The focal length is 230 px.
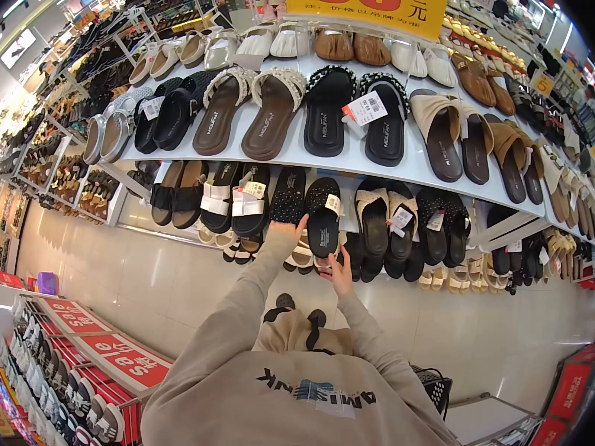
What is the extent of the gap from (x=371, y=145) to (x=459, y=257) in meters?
0.48

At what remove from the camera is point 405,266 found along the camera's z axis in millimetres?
863

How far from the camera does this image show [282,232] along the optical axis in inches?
22.92

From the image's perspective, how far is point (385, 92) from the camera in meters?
0.34

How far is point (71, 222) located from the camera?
5.514ft

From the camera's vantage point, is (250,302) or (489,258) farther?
(489,258)

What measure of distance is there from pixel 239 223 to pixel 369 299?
1.20 m

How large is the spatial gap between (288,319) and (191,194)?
478 mm

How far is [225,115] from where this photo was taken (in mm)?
382

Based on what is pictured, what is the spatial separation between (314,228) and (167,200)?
18.69 inches

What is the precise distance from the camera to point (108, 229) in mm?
1602

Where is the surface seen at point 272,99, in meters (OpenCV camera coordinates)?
(-0.045, -0.233, 0.389)

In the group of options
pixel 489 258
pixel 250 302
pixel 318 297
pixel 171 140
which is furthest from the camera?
pixel 318 297

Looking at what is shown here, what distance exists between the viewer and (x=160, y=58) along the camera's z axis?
1.534 feet

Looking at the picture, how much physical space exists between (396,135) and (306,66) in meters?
0.28

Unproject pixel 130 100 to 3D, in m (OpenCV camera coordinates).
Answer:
(-0.417, -0.315, 0.406)

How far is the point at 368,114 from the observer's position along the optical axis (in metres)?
0.34

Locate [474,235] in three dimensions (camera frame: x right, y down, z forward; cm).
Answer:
(55.1, 3.5, 55.9)

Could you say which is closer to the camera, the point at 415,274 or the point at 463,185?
the point at 463,185

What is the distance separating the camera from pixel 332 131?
13.99 inches

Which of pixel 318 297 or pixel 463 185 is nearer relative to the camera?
pixel 463 185

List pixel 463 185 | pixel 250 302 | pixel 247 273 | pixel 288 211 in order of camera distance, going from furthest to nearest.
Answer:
1. pixel 288 211
2. pixel 247 273
3. pixel 250 302
4. pixel 463 185

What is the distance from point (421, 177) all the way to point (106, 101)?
9.678 ft
